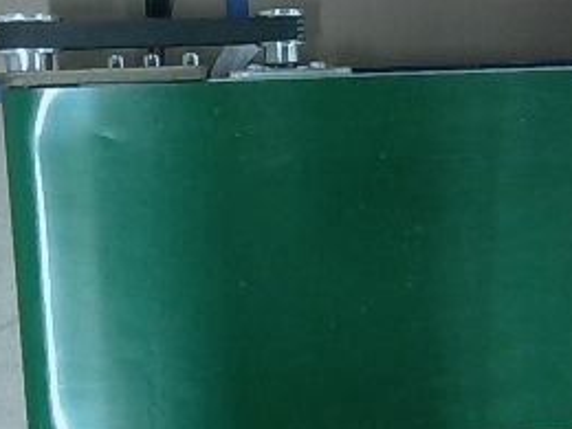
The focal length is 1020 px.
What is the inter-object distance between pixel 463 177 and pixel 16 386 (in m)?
0.229

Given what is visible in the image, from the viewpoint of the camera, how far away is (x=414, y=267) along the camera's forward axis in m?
0.406

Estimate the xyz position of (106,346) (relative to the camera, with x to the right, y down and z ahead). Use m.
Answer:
(-0.071, 0.052, 0.399)

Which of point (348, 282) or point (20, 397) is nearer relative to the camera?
point (348, 282)

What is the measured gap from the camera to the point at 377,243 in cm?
40.4

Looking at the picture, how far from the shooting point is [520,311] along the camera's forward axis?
41.2 centimetres

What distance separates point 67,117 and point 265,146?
0.250 feet

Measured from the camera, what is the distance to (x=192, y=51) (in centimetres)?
42.2

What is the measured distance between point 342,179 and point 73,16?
14.7 cm

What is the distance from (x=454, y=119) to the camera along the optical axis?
0.401m

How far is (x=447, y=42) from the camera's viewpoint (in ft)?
1.535

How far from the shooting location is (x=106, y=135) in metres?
0.390

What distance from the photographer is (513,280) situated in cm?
41.0

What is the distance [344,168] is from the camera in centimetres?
39.9

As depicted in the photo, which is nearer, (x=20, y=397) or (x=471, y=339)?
(x=471, y=339)

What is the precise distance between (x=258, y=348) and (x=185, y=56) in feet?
0.387

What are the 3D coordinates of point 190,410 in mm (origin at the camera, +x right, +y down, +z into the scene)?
(-38, 79, 405)

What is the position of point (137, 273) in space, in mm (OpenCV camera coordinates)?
(-58, 23, 397)

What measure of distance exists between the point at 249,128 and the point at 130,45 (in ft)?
0.186

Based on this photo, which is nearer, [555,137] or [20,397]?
[555,137]

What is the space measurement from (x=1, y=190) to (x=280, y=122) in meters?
0.145
